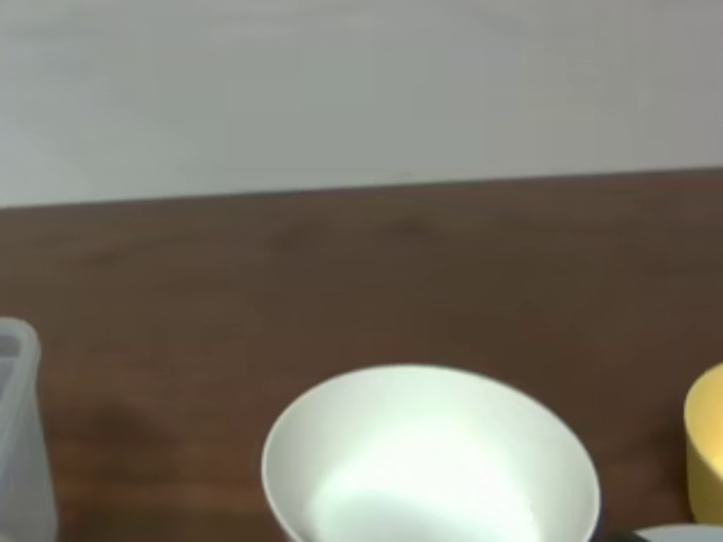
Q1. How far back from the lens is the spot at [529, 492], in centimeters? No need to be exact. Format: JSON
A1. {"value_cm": 31}

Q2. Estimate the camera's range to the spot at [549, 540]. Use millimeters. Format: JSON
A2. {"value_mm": 298}

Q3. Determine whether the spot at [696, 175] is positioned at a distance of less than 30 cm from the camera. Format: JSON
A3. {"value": false}

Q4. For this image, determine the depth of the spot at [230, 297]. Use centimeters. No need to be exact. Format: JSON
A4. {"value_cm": 47}

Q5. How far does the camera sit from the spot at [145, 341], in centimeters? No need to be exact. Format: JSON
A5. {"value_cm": 42}

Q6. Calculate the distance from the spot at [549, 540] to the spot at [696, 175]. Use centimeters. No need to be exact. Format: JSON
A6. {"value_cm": 41}

